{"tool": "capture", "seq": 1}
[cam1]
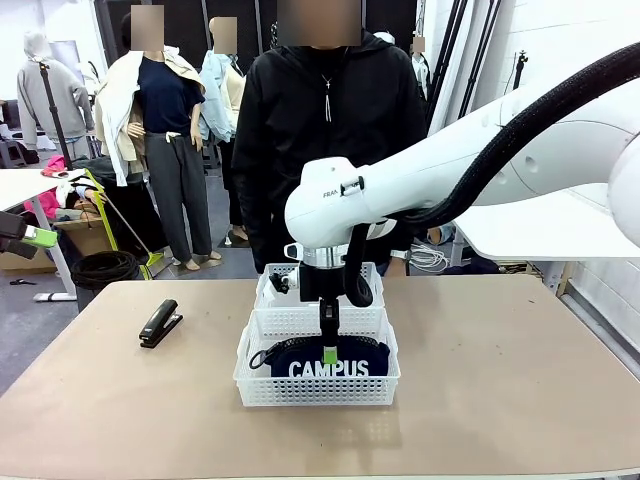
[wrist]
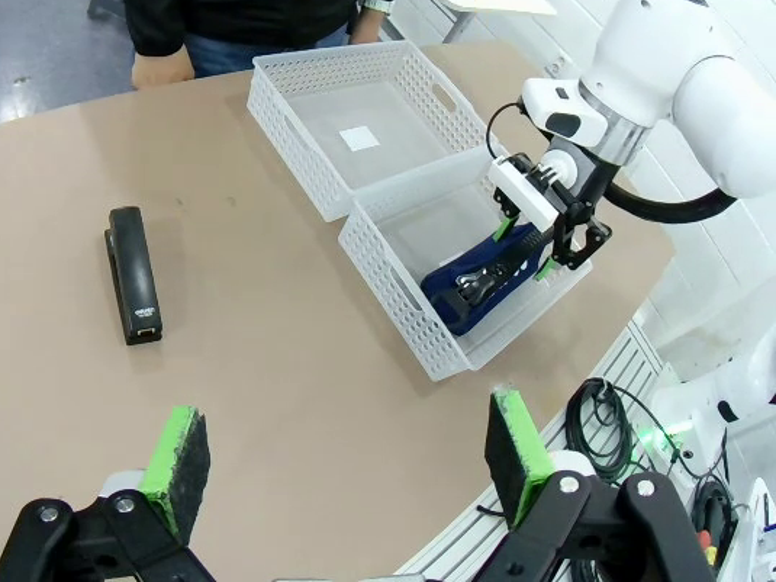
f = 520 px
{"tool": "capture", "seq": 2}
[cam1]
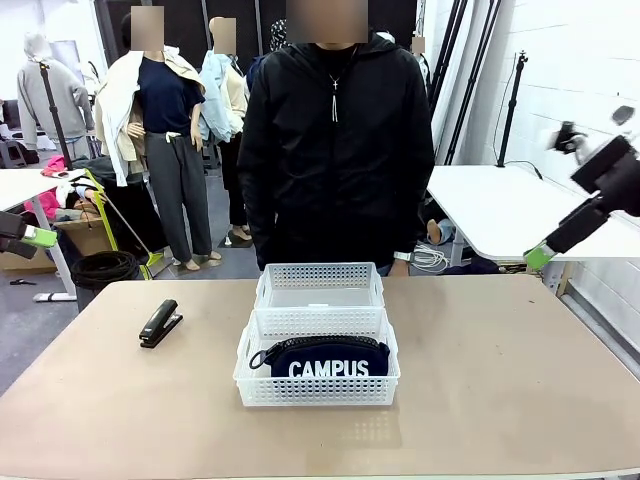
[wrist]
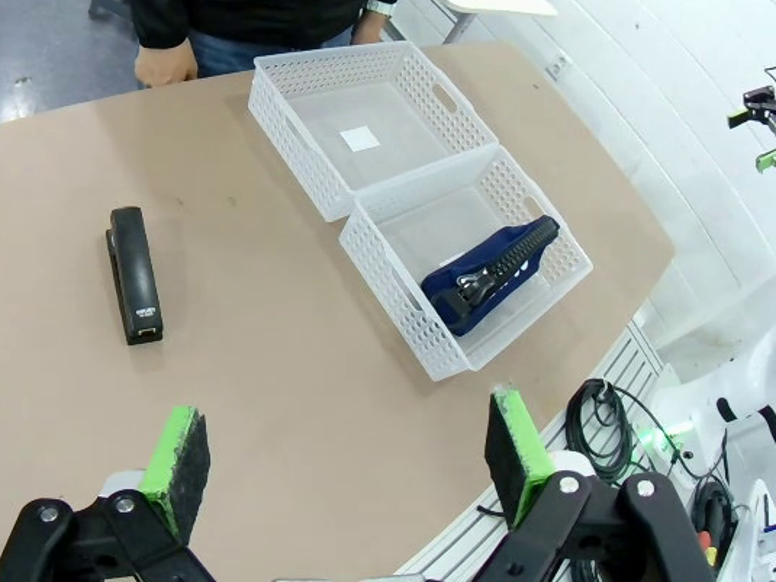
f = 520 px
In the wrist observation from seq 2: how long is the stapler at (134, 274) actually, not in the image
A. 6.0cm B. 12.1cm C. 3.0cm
B

